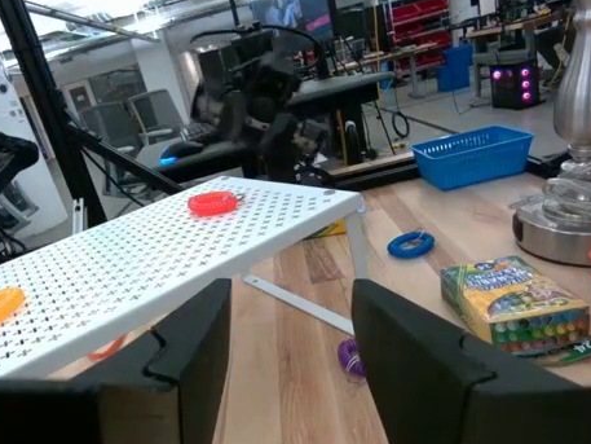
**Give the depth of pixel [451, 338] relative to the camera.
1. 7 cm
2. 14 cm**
1

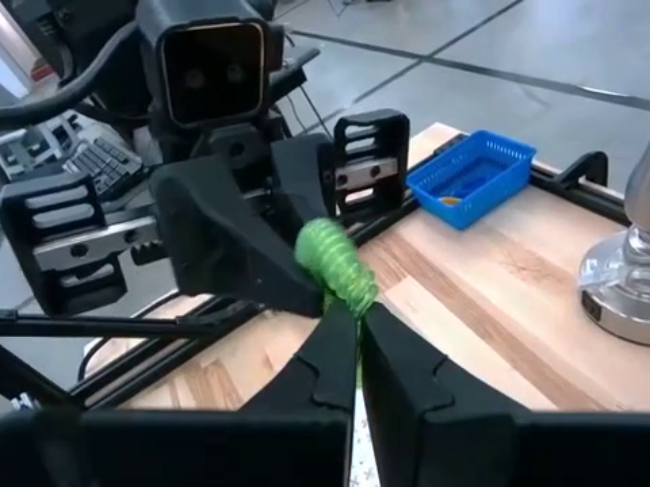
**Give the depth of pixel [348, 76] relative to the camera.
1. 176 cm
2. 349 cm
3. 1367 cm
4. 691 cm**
2

